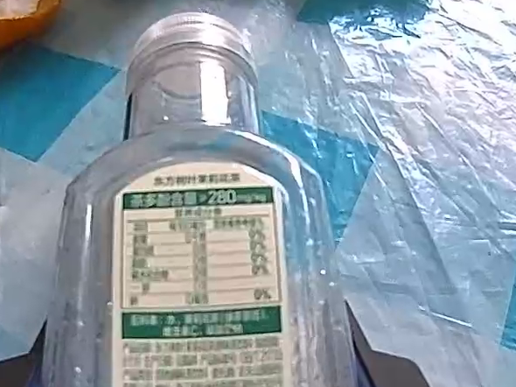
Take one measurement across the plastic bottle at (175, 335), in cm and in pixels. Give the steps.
Actual size ≈ 5.3 cm
Opposite edges: (45, 350), (345, 316)
Size in the image = sqrt((345 - 45)^2 + (350 - 316)^2) = 302 px
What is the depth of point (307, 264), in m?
0.094
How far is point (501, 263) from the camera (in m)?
0.144
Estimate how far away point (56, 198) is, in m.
0.182
